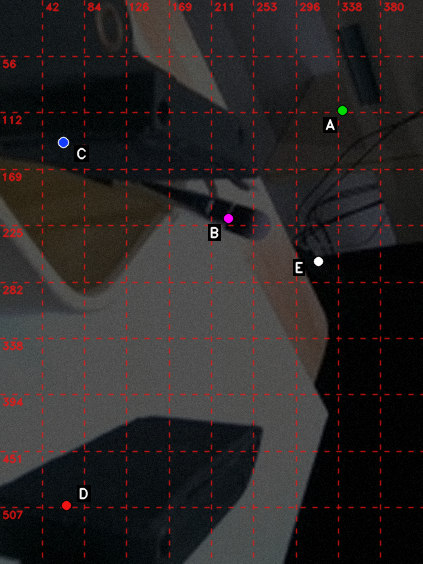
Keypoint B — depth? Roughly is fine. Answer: ~0.19 metres
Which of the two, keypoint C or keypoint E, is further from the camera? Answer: Keypoint E
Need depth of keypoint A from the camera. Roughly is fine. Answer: ~1.80 metres
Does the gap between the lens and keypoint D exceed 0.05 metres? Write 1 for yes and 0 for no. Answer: 1
